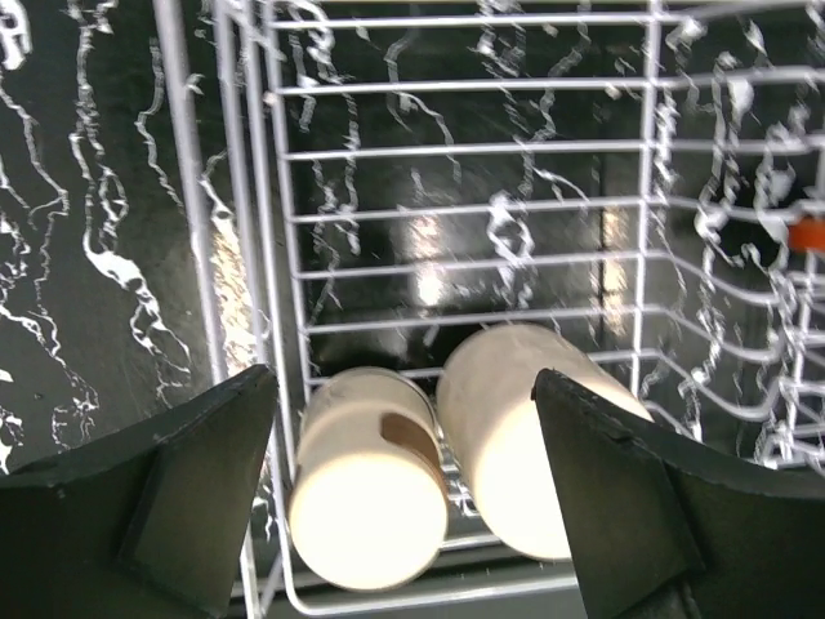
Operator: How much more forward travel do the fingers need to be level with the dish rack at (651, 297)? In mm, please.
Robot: The axial distance from the jaws to the dish rack is 128 mm.
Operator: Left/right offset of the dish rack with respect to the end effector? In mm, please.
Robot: Measured sideways from the fingers, the position of the dish rack is 148 mm to the right.
